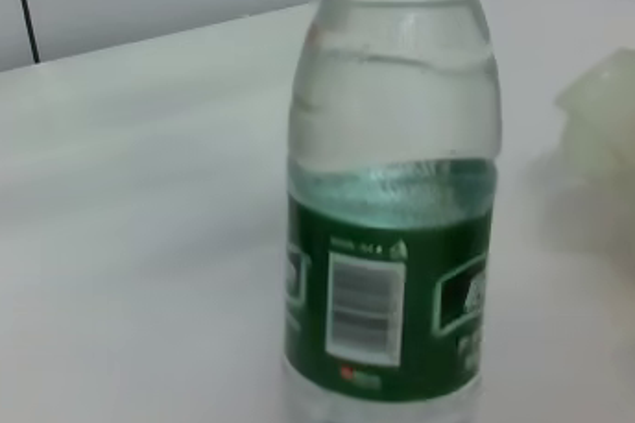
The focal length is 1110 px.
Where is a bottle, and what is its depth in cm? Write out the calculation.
Location: (394, 109)
Opposite edges: (288, 169), (495, 176)
Size in the image = sqrt((495 - 288)^2 + (176 - 169)^2) = 207 px
Actual size: about 5.8 cm
Depth = focal length * actual size / size in the image = 1110 * 5.8 / 207 = 31.1 cm
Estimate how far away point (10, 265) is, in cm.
53.9
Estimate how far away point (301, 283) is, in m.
0.323
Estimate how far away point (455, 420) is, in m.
0.330
